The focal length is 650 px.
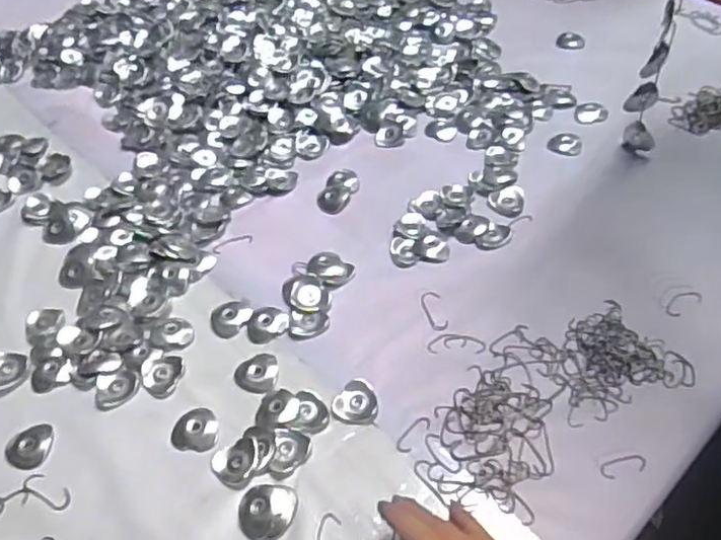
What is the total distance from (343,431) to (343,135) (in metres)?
0.366

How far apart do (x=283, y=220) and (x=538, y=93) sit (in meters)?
0.344

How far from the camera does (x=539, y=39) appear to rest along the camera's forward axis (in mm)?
847

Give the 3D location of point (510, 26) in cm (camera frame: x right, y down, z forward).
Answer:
(20.4, -33.0, 87.5)

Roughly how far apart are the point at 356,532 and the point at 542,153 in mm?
445

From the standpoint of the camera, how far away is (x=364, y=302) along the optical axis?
58.9cm

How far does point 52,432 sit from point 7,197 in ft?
1.025

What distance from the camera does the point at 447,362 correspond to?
54.4cm

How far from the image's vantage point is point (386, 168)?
0.706 m

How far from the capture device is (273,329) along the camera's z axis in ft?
1.904

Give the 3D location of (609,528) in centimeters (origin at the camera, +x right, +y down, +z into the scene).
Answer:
(17.4, 18.0, 44.7)

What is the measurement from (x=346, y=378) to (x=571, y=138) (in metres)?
0.378

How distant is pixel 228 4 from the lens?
2.992 ft

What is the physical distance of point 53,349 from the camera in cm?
58.3

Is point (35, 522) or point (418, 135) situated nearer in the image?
point (35, 522)

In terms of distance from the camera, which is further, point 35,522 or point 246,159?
point 246,159

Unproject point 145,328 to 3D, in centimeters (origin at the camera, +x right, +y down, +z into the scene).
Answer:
(-19.1, 5.2, 58.8)

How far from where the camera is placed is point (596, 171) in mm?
682

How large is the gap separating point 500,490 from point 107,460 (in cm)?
30.1

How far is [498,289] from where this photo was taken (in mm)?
593

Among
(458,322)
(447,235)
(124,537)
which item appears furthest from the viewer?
(447,235)

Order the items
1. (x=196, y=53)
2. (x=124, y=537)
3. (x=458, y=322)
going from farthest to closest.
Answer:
(x=196, y=53) > (x=458, y=322) > (x=124, y=537)

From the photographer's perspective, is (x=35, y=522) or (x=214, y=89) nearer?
(x=35, y=522)
